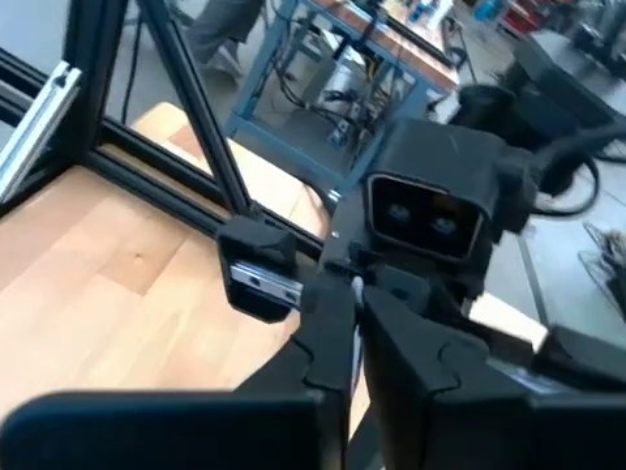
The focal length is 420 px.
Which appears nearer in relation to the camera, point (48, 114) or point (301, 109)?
point (48, 114)

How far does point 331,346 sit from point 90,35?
16.13 inches

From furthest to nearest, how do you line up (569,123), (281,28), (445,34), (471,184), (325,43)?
1. (325,43)
2. (445,34)
3. (281,28)
4. (569,123)
5. (471,184)

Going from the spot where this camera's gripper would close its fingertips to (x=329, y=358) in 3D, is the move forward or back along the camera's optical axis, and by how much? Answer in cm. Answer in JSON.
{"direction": "back", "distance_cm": 4.1}

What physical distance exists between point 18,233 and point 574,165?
43.2cm

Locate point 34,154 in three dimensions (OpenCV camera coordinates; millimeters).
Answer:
(-257, -74, 393)

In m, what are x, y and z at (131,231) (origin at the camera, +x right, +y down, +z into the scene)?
(-0.188, -0.003, 0.441)

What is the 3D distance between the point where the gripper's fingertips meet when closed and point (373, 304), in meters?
0.02

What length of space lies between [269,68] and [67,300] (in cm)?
152.3

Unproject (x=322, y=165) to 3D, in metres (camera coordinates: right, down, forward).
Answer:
(0.045, -0.319, 1.937)

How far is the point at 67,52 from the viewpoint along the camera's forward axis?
38.5cm

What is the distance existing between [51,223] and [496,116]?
0.39m

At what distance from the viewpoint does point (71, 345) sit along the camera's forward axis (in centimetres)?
34.3

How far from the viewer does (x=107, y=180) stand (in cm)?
47.0

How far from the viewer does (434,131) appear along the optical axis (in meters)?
0.17

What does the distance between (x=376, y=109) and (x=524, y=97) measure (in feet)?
7.18

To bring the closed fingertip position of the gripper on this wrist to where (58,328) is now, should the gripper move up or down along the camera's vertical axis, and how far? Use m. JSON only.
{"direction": "down", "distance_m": 0.058}

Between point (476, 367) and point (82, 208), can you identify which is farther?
point (82, 208)

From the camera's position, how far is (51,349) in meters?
0.33

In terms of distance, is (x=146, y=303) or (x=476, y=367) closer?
(x=476, y=367)

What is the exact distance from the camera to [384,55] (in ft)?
4.99

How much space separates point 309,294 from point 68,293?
11.28 inches

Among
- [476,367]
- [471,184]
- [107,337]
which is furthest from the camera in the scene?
[107,337]

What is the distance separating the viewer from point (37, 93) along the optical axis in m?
0.47

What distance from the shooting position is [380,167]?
0.16 metres

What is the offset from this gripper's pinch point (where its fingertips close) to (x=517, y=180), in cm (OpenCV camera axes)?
(6.2, -3.7, 4.3)

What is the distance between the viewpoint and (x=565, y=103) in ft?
0.60
